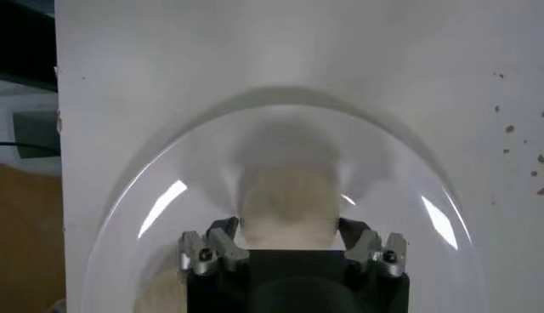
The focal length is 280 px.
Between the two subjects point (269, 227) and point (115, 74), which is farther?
point (115, 74)

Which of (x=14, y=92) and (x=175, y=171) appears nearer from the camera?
(x=175, y=171)

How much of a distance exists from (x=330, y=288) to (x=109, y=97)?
0.237 metres

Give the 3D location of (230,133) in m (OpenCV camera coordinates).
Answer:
(-0.036, -0.020, 0.227)

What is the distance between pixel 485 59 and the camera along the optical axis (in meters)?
0.258

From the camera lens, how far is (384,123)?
0.253 m

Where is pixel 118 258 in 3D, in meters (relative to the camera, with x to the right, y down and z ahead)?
(-0.126, 0.081, 0.222)

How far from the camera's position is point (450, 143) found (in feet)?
0.835

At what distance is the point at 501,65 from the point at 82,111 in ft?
1.260

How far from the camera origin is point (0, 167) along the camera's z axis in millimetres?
948

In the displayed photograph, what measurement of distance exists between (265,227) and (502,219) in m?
0.221

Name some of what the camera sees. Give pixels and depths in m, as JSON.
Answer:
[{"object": "plate", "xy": [154, 213], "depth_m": 0.228}]

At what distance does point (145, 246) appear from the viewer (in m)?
0.229

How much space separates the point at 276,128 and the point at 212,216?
0.093 meters

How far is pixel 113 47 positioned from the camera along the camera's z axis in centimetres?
24.6

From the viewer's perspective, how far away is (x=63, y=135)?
0.796 ft

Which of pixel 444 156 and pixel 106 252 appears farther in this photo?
pixel 444 156

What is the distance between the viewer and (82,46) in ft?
0.804
